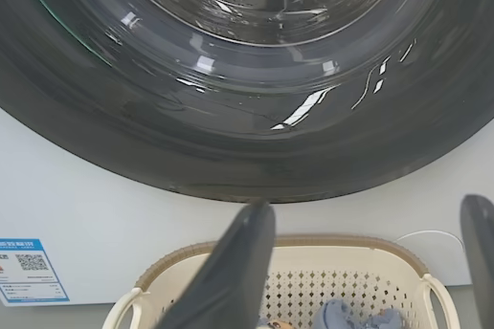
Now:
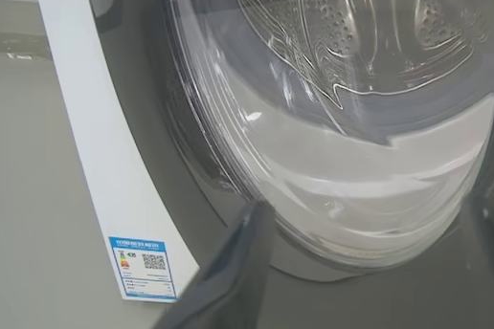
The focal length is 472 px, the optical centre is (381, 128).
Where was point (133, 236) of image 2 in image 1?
[0, 236]
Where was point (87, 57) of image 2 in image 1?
out of view
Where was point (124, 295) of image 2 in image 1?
[6, 301]
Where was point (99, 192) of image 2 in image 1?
out of view
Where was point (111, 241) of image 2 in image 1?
out of view
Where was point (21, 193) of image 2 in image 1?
out of view
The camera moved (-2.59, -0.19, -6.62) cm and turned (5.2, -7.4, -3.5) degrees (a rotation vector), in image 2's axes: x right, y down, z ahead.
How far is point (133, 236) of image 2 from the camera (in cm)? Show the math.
Same point in image 1: (0, 236)
Lens distortion: too large to triangulate
Depth ≈ 53.3 cm
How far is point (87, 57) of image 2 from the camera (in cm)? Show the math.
Same point in image 1: out of view, so can't triangulate
Depth ≈ 42.3 cm
